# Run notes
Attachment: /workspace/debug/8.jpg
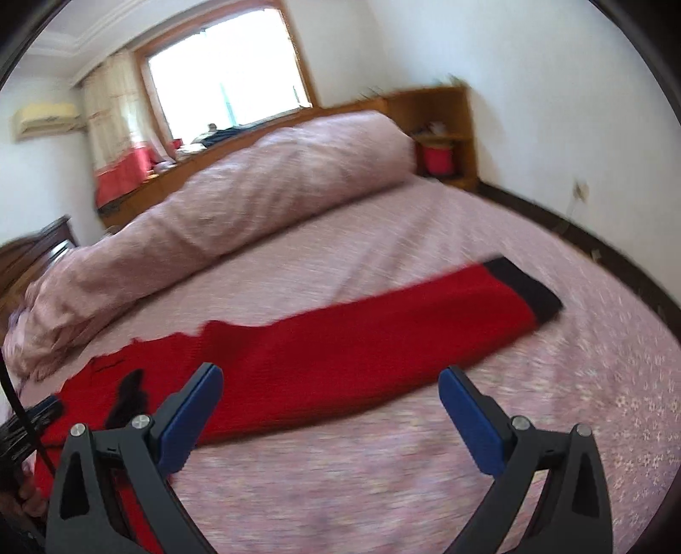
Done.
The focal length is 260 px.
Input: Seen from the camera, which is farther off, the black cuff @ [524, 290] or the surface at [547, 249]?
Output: surface at [547, 249]
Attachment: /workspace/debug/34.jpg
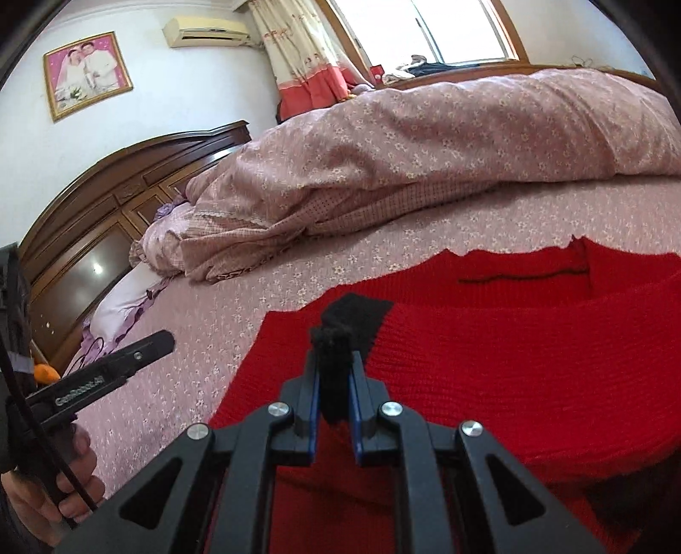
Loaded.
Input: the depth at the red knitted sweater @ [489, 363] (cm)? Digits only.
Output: 12.1
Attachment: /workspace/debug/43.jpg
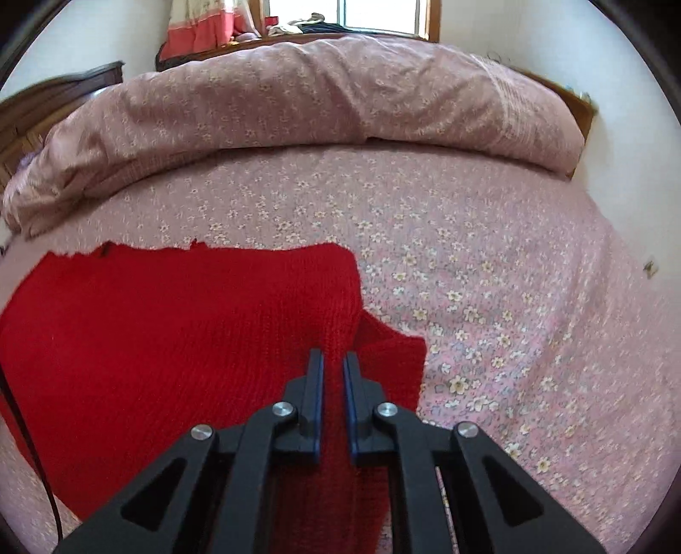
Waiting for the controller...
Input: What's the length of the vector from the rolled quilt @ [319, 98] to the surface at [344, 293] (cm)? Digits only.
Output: 27.1
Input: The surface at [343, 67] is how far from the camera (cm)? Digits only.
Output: 24.5
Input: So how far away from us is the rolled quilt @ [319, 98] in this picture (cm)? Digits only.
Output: 26.1
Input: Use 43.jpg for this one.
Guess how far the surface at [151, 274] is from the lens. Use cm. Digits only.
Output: 17.5
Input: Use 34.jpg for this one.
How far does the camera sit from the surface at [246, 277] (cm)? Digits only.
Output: 42.6
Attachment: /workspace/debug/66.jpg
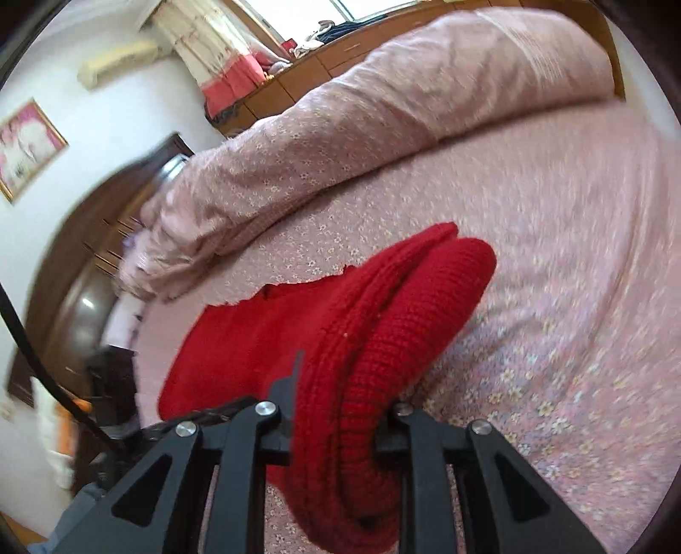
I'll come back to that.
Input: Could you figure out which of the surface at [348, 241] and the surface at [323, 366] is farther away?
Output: surface at [348, 241]
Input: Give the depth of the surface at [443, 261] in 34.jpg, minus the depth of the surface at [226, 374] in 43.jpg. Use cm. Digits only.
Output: 10.6
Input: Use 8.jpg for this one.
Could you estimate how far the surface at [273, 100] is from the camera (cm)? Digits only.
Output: 201.1
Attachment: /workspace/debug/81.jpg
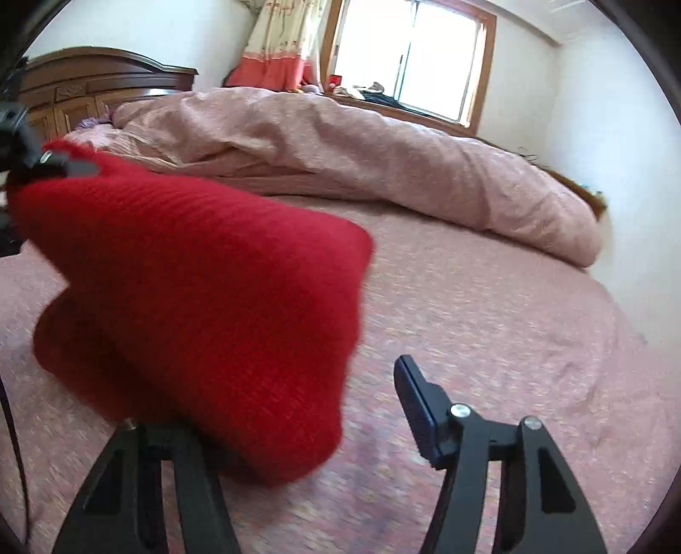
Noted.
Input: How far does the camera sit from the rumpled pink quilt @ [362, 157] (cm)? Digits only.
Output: 35.9
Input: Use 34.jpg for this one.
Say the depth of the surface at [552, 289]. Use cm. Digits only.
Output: 14.9
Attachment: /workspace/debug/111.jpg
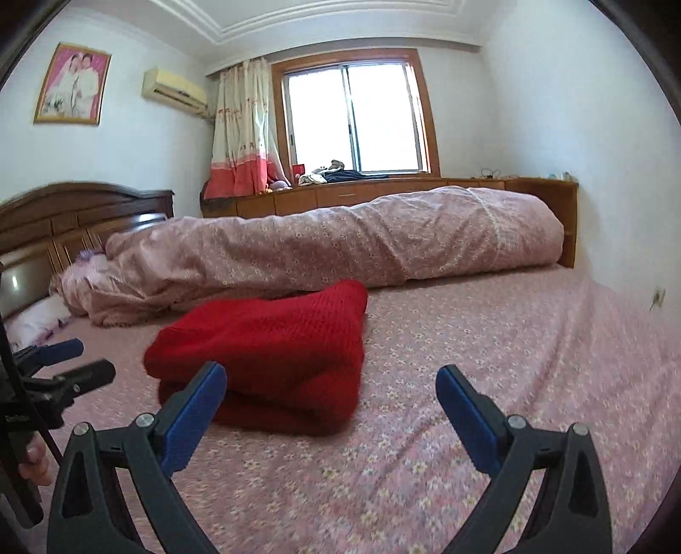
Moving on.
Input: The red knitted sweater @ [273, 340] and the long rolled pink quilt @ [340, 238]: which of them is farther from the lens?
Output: long rolled pink quilt
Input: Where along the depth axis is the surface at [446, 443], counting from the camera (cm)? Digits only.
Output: 16.9
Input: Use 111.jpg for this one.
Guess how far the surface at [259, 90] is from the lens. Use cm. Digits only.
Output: 203.7
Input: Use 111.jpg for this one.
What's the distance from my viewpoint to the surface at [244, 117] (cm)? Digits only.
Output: 209.2
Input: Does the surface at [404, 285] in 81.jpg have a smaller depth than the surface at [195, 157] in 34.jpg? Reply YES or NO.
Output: YES
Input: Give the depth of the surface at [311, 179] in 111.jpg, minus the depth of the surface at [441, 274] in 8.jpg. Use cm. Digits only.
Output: 185.7
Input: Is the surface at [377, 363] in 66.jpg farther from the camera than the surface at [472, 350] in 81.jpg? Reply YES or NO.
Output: NO
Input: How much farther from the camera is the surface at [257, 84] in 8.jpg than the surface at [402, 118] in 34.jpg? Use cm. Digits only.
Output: 161.6
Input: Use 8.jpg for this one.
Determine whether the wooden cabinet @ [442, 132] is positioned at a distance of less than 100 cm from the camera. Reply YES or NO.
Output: NO
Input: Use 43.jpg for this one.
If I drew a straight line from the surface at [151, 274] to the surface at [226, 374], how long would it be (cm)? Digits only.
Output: 12.4
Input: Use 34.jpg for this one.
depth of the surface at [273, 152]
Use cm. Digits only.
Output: 40.9
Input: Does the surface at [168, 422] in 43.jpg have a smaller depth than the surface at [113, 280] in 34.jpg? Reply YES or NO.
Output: YES
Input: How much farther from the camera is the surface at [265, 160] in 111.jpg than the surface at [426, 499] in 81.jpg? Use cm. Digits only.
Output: 214.3
